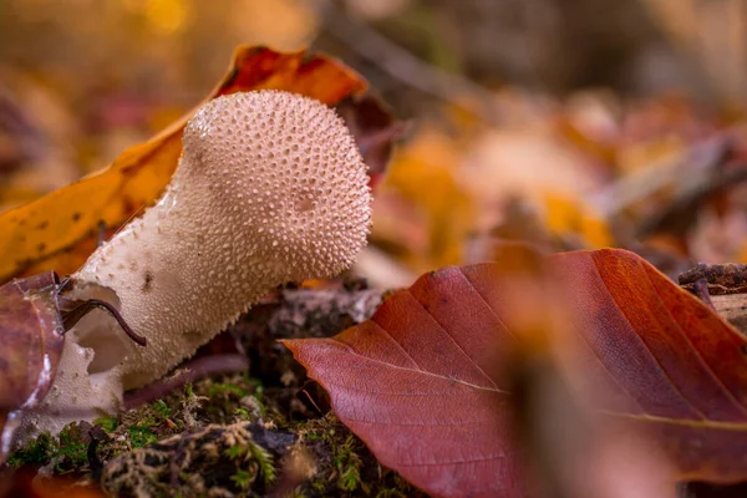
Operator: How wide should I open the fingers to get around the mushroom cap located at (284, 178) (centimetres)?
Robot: About 3.0 cm
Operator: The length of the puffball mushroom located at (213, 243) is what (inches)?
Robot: About 2.5 in
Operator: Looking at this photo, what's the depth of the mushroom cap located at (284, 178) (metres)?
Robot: About 0.144 m
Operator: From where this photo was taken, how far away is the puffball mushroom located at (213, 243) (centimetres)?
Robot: About 15.2 cm
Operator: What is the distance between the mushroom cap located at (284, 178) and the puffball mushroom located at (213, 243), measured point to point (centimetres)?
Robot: About 1.6 cm
